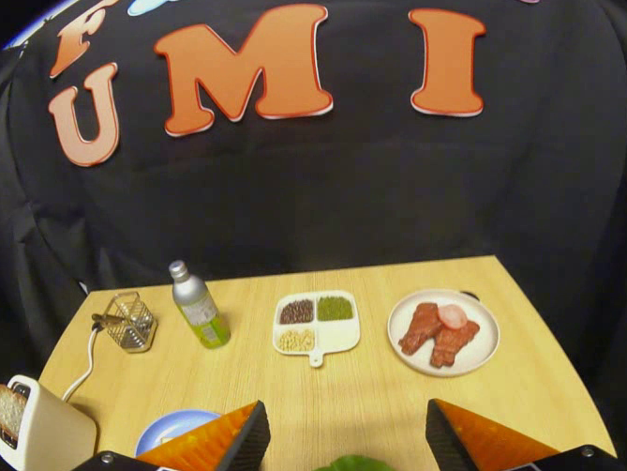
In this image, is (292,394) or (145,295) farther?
(145,295)

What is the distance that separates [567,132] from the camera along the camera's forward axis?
43.2 cm

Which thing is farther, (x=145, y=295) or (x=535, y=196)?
(x=145, y=295)

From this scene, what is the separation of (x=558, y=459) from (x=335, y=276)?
63.7 centimetres

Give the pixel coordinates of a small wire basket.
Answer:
(128,319)

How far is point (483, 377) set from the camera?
37.2 centimetres

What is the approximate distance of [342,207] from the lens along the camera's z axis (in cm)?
62.2

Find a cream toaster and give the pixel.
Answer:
(45, 439)

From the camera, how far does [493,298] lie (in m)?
0.523

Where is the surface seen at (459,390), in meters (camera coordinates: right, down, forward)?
(0.215, 0.259, 0.362)

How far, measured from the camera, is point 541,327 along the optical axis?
430mm

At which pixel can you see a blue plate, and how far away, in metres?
(173,428), 0.344 metres

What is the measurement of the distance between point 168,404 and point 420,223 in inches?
24.82

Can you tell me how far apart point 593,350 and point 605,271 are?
263 mm

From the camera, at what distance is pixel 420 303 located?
1.767 ft

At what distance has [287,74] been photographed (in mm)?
473

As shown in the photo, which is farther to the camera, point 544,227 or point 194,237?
point 194,237

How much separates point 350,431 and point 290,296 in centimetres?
34.5

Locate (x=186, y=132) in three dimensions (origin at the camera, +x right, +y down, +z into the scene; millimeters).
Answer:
(-260, -246, 558)

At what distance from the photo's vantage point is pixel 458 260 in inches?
25.72
